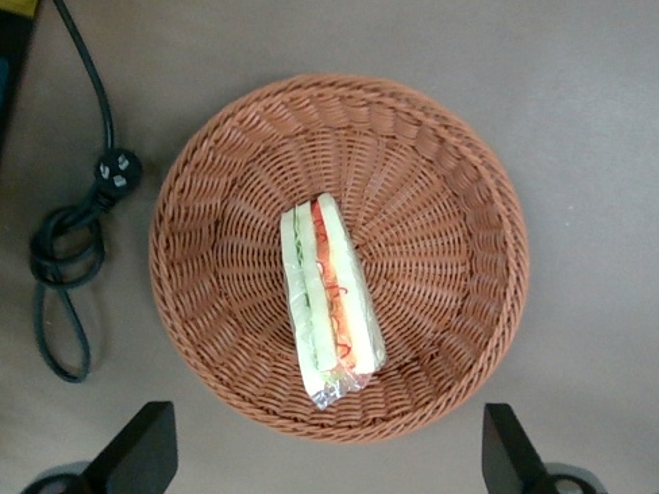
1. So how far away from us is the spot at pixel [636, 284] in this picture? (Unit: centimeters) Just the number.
42.8
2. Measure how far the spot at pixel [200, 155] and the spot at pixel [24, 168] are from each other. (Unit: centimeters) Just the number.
18.6
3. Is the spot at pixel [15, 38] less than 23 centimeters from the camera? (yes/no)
No.
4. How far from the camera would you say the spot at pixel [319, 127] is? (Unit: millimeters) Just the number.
420
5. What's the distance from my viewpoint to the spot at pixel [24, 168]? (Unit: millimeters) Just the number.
474
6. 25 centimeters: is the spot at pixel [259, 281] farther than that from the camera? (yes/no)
Yes.
